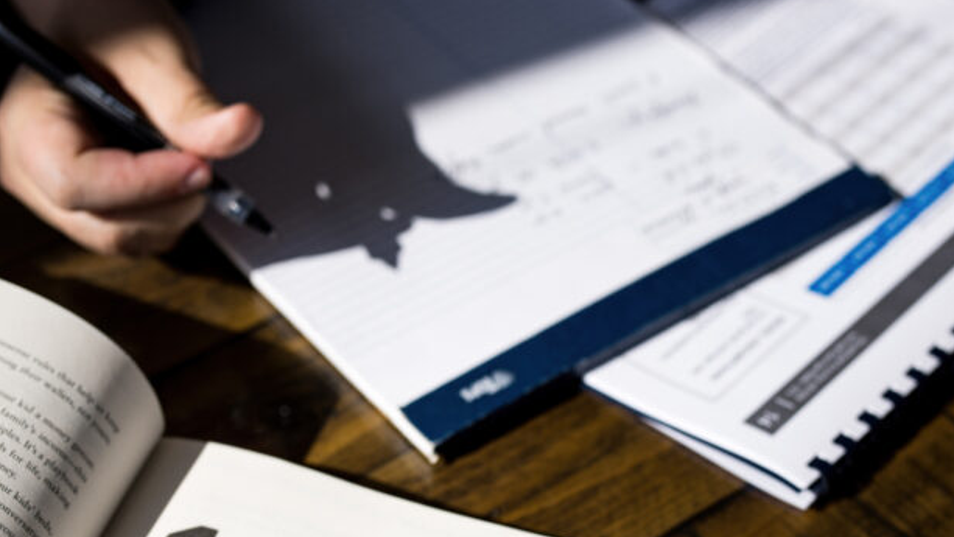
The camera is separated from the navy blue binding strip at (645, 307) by 0.660 meters.
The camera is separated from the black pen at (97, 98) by 0.656 meters.
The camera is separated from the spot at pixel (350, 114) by 0.725 meters.
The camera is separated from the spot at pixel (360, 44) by 0.751 meters.
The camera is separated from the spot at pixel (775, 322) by 0.663 meters.
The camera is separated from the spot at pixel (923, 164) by 0.718 meters.
